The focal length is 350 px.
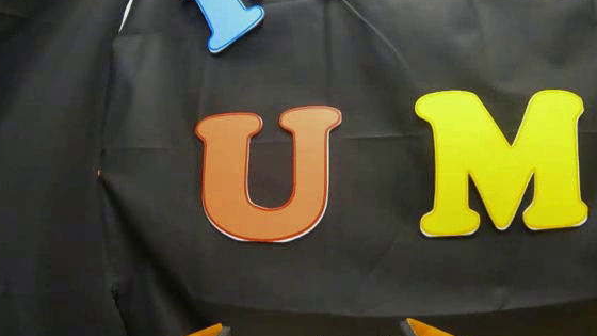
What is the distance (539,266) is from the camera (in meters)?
0.494

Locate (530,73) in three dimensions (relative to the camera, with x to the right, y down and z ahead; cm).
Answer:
(46.6, -22.9, 54.4)

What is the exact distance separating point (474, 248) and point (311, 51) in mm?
546

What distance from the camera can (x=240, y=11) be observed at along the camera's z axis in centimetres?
72.7

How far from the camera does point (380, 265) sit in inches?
22.53

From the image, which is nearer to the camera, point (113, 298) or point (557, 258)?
point (557, 258)

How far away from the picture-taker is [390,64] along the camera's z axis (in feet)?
2.062

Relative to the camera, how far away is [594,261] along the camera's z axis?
1.465 ft

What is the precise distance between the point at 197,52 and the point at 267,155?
34.0 centimetres

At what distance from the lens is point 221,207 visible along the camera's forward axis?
0.653 meters

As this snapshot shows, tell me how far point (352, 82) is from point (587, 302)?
0.712 meters

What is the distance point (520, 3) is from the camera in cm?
56.1

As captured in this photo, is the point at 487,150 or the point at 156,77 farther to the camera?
the point at 156,77

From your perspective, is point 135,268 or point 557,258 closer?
point 557,258

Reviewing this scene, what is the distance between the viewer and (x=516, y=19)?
56.6 cm

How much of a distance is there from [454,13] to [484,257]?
583 mm

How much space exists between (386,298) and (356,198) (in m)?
0.217

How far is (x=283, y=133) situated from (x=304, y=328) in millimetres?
434

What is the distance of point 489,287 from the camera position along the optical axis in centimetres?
51.2

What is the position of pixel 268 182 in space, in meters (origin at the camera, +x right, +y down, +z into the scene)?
(-0.059, 0.032, 0.646)

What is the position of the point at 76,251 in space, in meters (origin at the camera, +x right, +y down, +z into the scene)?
(-0.487, 0.194, 0.597)
